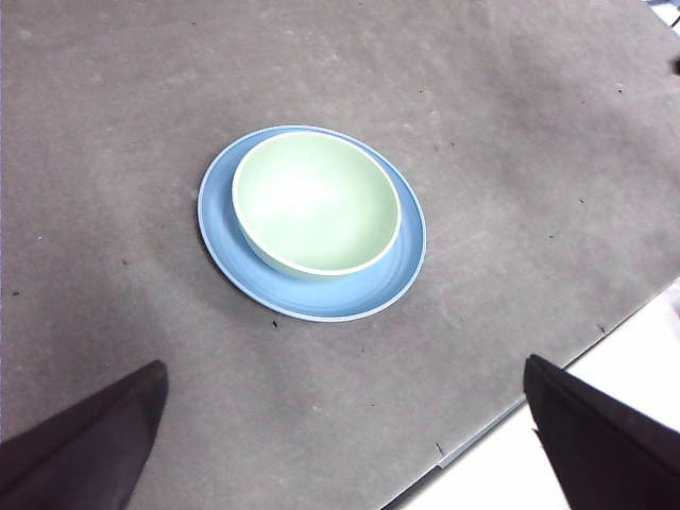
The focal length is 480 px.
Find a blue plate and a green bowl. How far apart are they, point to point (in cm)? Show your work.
Blue plate: at (355, 296), depth ≈ 40.7 cm
Green bowl: at (317, 207), depth ≈ 44.2 cm
Difference across the image ≈ 8.6 cm
Depth difference = 44.2 − 40.7 = 3.5 cm
Straight-line distance = √(difference across the image² + depth difference²) = √(8.6² + 3.5²) = 9.3 cm
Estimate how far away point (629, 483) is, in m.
0.08
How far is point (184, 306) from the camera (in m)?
0.37
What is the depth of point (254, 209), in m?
0.41
